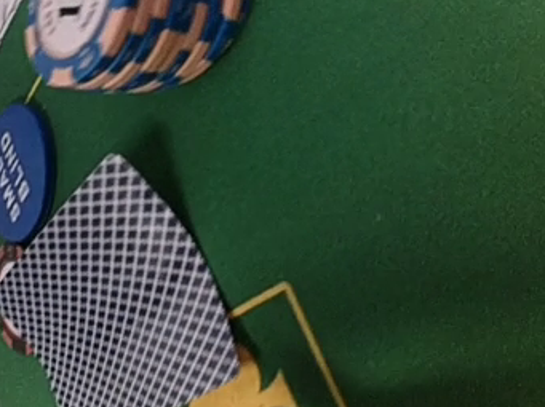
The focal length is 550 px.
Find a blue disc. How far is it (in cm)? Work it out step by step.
Location: (19, 162)
Edge pixels: (19, 104), (19, 243)
Size in the image = 243 - 104 = 139 px
Real size ≈ 4.7 cm
Depth = focal length · real size / size in the image = 550 · 4.7 / 139 = 18.6 cm
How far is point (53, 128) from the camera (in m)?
0.166
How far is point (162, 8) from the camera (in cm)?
10.2
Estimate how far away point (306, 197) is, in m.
0.106
